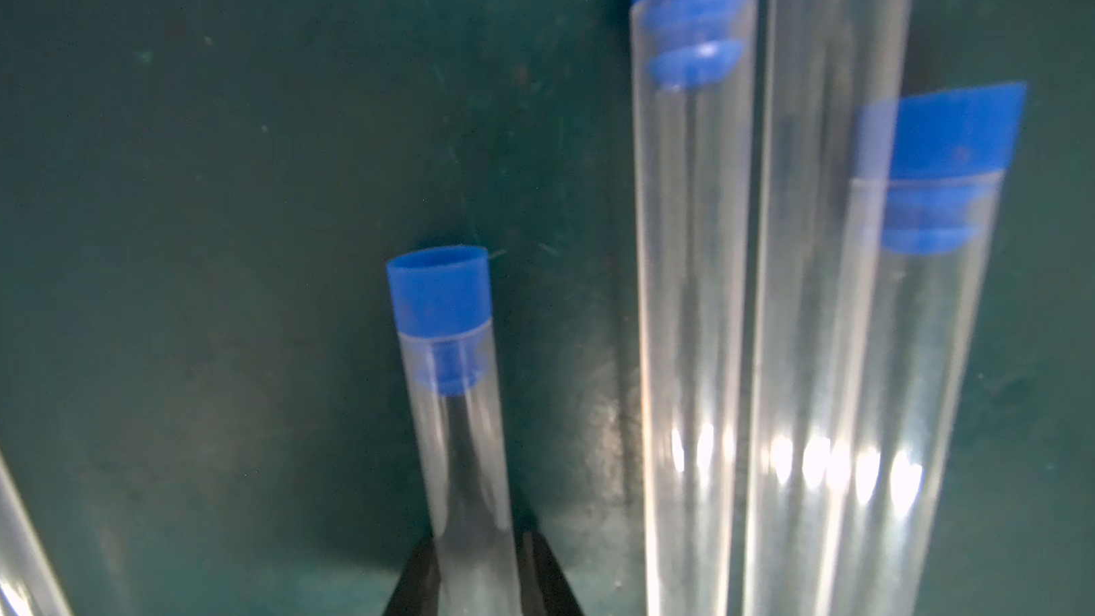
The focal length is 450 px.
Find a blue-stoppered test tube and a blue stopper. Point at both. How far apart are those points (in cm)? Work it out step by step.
Blue-stoppered test tube: pixel (957, 129), depth: about 6.5 cm
Blue stopper: pixel (441, 291), depth: about 7.0 cm
Gap across the image: about 7.8 cm
Depth gap = 7.0 - 6.5 = 0.5 cm
Distance = sqrt(gap across the image^2 + depth gap^2) = sqrt(7.8^2 + 0.5^2) = 7.8 cm
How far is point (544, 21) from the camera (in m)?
0.064
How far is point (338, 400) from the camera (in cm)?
8.1
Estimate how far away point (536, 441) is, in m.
0.084
